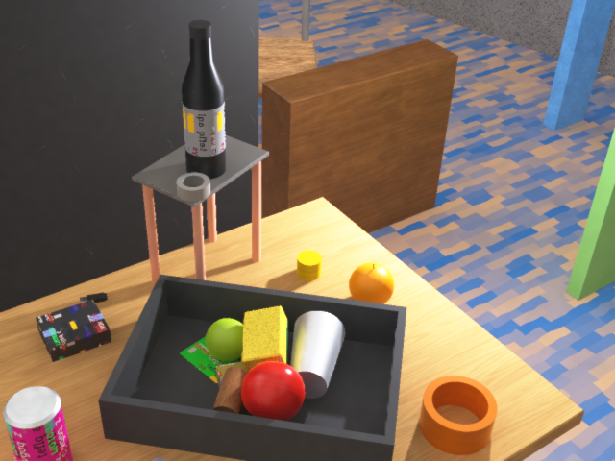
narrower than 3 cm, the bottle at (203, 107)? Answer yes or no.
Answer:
No.
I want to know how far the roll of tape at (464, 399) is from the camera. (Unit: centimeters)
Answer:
113.5 cm.
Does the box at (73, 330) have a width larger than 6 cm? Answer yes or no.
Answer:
Yes.
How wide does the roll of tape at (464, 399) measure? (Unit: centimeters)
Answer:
9.4 cm.
